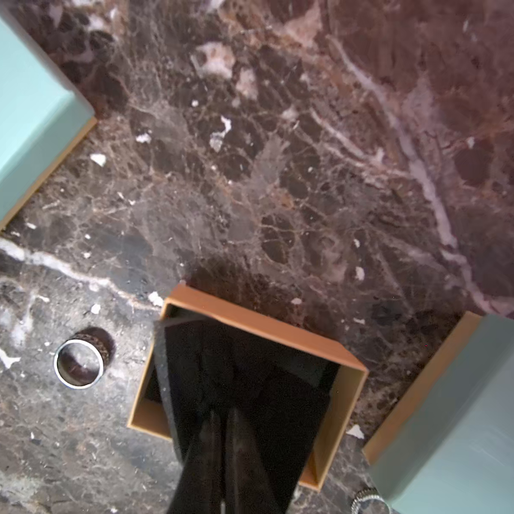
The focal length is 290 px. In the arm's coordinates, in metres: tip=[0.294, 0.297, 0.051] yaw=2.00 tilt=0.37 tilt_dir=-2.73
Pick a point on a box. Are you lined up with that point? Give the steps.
Box: pixel (349, 377)
Where the gripper would land: (219, 428)
Error right in the picture ~ 0.051 m
Error up in the picture ~ 0.008 m
Picture right, in the arm's axes = (cos(yaw), sin(yaw)) = (cos(2.00), sin(2.00)) = (-0.416, 0.909)
Picture up, in the arm's axes = (-sin(yaw), cos(yaw)) = (-0.909, -0.416)
Move = error right * picture right + error up * picture up = 0.051 * (-0.416, 0.909) + 0.008 * (-0.909, -0.416) = (-0.028, 0.043) m
New position = tip + move = (0.294, 0.297) + (-0.028, 0.043) = (0.266, 0.340) m
Distance to move = sqrt((-0.028)**2 + 0.043**2) = 0.051 m
Lined up (within 0.02 m)? 0.051 >= 0.02, so no
